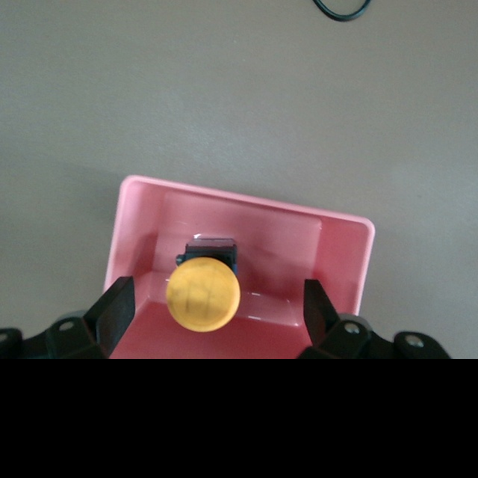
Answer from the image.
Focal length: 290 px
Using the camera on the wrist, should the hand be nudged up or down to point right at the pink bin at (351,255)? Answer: Camera frame says up.
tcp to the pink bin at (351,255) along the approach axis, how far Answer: Approximately 15 mm.
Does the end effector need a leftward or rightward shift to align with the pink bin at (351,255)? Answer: I'm going with right.
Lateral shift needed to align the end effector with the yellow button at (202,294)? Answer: For the yellow button at (202,294): 9 mm left.
